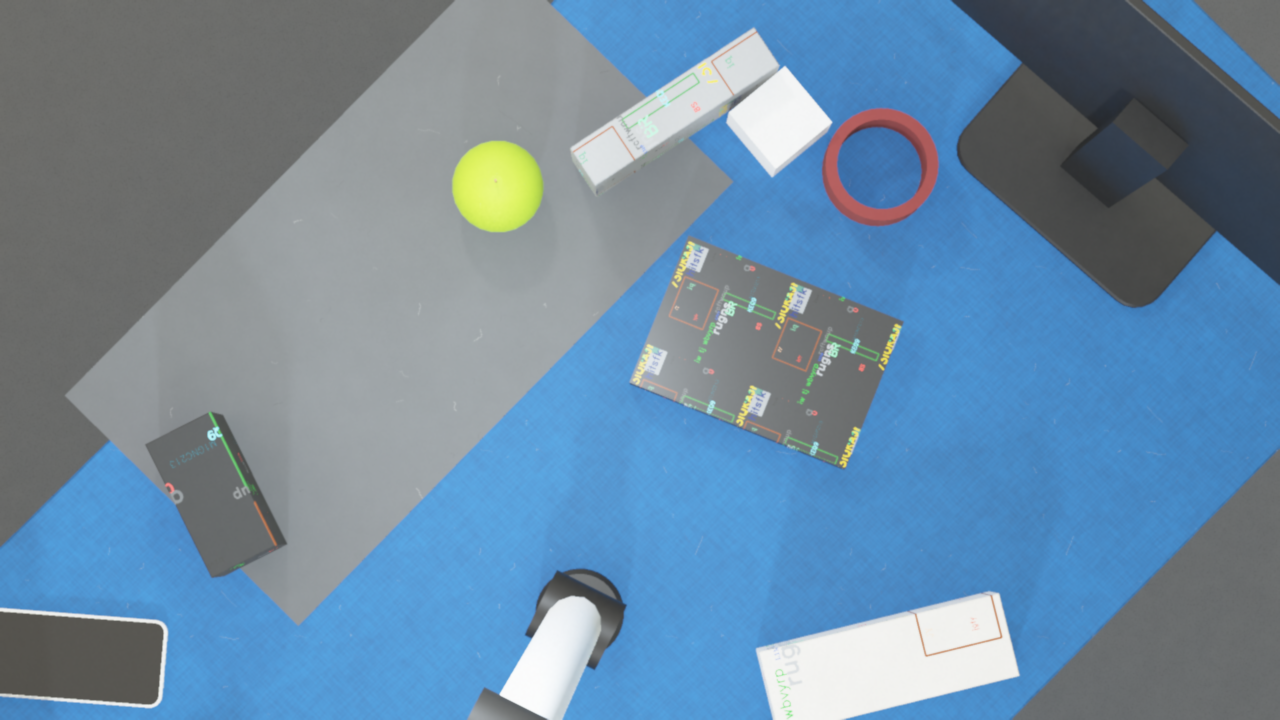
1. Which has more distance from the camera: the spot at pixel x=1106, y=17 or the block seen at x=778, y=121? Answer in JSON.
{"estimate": "block seen at x=778, y=121"}
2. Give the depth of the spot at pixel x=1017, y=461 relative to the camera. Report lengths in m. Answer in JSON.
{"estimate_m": 2.45}
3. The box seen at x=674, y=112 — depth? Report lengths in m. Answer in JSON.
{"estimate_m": 2.37}
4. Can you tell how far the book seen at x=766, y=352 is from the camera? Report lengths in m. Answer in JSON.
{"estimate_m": 2.42}
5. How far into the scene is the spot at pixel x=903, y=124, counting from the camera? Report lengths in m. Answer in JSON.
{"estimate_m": 2.41}
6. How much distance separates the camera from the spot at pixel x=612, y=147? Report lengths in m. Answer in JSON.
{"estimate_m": 2.37}
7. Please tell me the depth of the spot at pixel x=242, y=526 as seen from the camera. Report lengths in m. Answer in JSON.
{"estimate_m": 2.37}
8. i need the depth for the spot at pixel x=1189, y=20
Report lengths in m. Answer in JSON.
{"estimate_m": 2.47}
